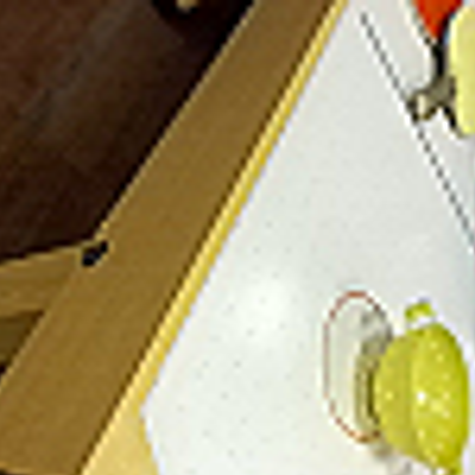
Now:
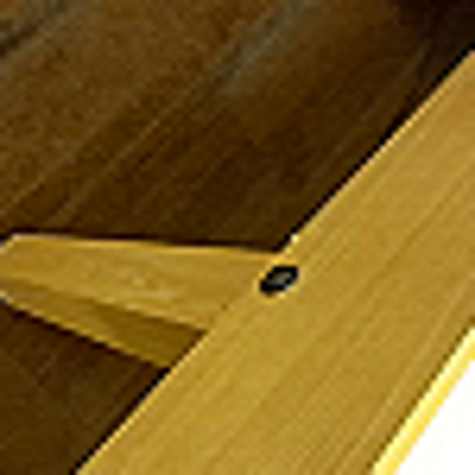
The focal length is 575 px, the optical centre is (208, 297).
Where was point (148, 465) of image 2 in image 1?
[21, 396]
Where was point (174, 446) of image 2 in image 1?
[37, 378]
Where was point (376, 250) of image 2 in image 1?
[154, 216]
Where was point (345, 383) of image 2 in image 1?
[139, 298]
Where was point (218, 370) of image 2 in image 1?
[60, 324]
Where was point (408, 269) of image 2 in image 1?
[172, 221]
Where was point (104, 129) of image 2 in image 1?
out of view
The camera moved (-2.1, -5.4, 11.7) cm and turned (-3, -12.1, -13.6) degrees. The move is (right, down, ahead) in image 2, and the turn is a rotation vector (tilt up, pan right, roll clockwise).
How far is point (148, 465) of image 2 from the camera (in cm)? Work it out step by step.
Same point in image 1: (21, 396)
Lens distortion: small
With the camera's turn undone = (21, 396) rotated by (3, 12.1, 13.6) degrees = (135, 331)
Shift in y = 331 - 465 = -134 px
Pixels from centre = 331 - 297 = 34 px
Depth = (focal length × move down - pixels from centre × move ahead) / shift = (575 × (-5.4) - 34 × 11.7) / (-134) = (-3105 - 397.8) / (-134) = -3502.8 / (-134) = 26.1 cm
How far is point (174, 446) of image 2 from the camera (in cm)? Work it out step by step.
Same point in image 1: (37, 378)
Lens distortion: small
With the camera's turn undone = (37, 378) rotated by (3, 12.1, 13.6) degrees = (153, 318)
Shift in y = 318 - 446 = -128 px
Pixels from centre = 318 - 297 = 21 px
Depth = (focal length × move down - pixels from centre × move ahead) / shift = (575 × (-5.4) - 21 × 11.7) / (-128) = (-3105 - 245.7) / (-128) = -3350.7 / (-128) = 26.2 cm
